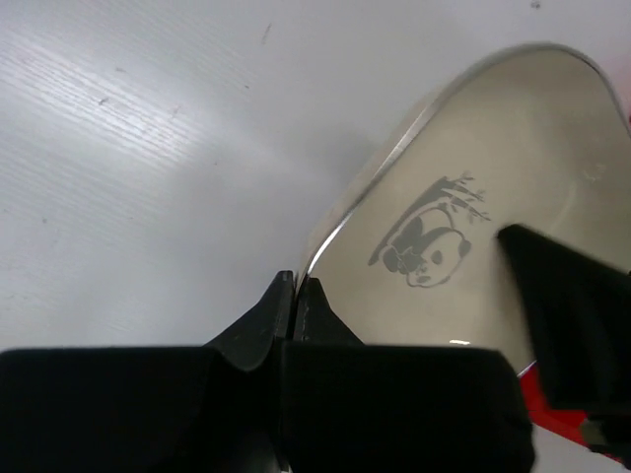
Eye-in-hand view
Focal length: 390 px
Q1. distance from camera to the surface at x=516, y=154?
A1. Around 0.167m.

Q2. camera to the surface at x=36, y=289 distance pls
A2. Around 0.289m.

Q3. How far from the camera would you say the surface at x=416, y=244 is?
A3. Around 0.175m.

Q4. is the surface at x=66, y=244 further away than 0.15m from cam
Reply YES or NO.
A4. YES.

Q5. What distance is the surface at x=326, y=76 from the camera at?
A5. Around 0.322m.

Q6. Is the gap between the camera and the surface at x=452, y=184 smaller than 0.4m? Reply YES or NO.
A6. YES.

